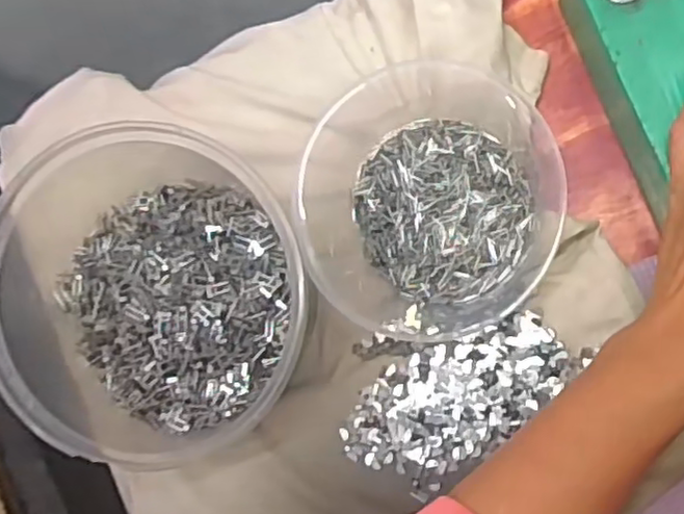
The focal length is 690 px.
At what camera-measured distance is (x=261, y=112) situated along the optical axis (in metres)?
0.39

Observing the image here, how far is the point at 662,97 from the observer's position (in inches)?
11.04

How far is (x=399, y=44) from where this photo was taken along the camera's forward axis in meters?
0.37

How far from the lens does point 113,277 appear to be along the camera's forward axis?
34.3 cm

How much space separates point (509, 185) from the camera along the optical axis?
0.33m

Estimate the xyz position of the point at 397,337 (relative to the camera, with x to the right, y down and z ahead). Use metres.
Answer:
(0.030, 0.042, 0.353)

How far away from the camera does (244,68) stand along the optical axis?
0.39 metres

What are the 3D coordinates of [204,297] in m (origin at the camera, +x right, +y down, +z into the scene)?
(-0.057, 0.019, 0.321)

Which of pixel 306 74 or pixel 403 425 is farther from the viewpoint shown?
pixel 306 74

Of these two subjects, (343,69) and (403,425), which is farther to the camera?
(343,69)

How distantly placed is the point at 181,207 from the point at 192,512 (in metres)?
0.15

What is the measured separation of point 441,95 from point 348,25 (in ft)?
0.23

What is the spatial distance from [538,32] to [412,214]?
4.63 inches

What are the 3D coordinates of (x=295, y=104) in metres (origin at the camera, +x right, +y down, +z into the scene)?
(-0.020, -0.078, 0.379)

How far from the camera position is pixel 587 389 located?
23.8cm

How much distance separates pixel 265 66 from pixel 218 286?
131mm

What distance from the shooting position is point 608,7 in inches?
11.53

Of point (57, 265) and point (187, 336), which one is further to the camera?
point (57, 265)

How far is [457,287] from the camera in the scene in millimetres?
327

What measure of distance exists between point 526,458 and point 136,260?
0.20 m

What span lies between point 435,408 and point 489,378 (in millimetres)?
31
